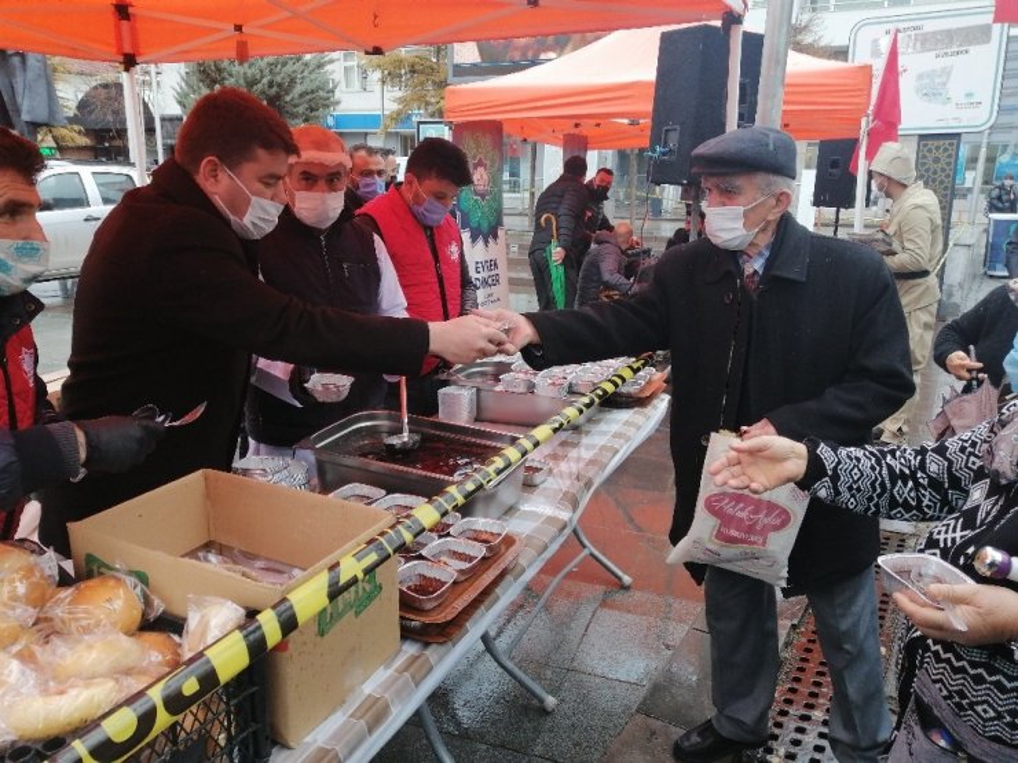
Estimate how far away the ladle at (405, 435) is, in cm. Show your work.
Edges: (405, 378), (388, 451)
Actual span ~ 25.4 cm
Span in the image = sqrt((405 - 388)**2 + (451 - 378)**2) = 75 px
Focal length ~ 750 px
Distance = focal length * actual span / span in the image = 750 * 25.4 / 75 = 254.0 cm
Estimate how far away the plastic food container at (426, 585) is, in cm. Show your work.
Edges: (397, 577), (456, 577)
Actual span ~ 14.2 cm
Span in the image = 456 - 397 = 59 px
Distance = focal length * actual span / span in the image = 750 * 14.2 / 59 = 180.5 cm
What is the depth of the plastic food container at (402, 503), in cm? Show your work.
Edges: (371, 505), (426, 499)
Actual span ~ 16.1 cm
Span in the image = sqrt((426 - 371)**2 + (505 - 499)**2) = 55 px
Distance = focal length * actual span / span in the image = 750 * 16.1 / 55 = 219.5 cm
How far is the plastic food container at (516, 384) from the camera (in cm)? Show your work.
Edges: (499, 380), (534, 385)
Actual span ~ 16.0 cm
Span in the image = sqrt((534 - 499)**2 + (385 - 380)**2) = 35 px
Distance = focal length * actual span / span in the image = 750 * 16.0 / 35 = 342.9 cm
